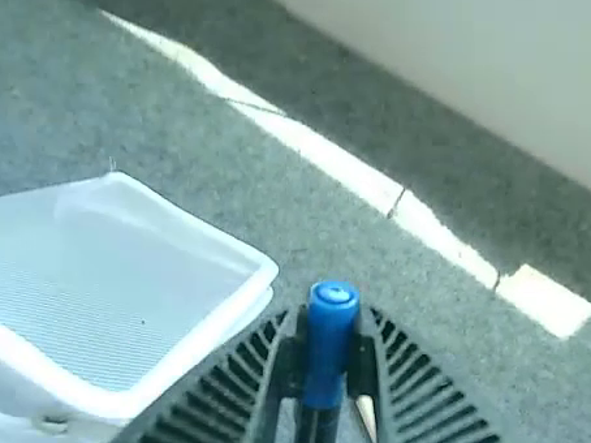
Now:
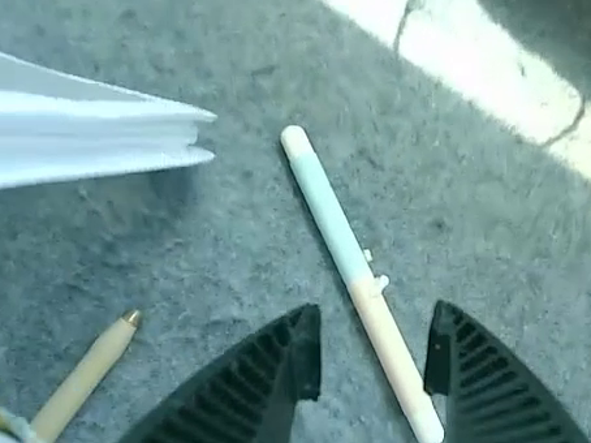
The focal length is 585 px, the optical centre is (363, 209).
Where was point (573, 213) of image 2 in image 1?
[494, 346]
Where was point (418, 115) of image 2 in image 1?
[395, 279]
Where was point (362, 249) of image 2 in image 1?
hidden
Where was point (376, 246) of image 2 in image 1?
hidden
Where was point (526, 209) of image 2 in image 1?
[464, 342]
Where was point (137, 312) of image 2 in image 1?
hidden
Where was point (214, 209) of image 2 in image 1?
hidden
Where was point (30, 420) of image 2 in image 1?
out of view
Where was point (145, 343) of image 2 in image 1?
hidden
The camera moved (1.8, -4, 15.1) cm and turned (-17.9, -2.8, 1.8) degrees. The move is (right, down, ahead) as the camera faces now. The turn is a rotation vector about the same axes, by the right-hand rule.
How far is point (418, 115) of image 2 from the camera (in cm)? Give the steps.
Same point in image 1: (395, 279)
Lens distortion: small
Without the rotation = (395, 279) rotated by (17.9, 2.8, -1.8) degrees = (424, 93)
Disparity in y = 93 - 115 = -22 px
Pixels from centre = 93 - 209 = -116 px
Depth = (focal length × move down - pixels from centre × move ahead) / disparity = (585 × (-4) - (-116) × 15.1) / (-22) = (-2340 - (-1751.6)) / (-22) = -588.4 / (-22) = 26.7 cm
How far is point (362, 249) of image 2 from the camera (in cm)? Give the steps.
Same point in image 1: hidden, so can't triangulate
Estimated depth ≈ 24.9 cm
